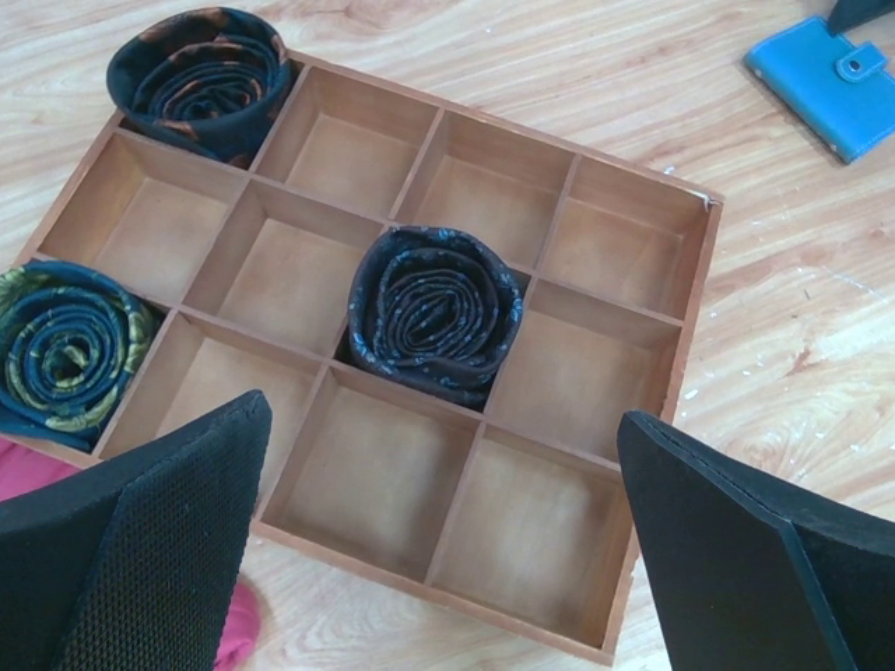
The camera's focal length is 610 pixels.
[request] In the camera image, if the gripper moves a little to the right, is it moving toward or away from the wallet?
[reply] toward
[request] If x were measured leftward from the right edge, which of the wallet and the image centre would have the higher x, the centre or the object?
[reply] the centre
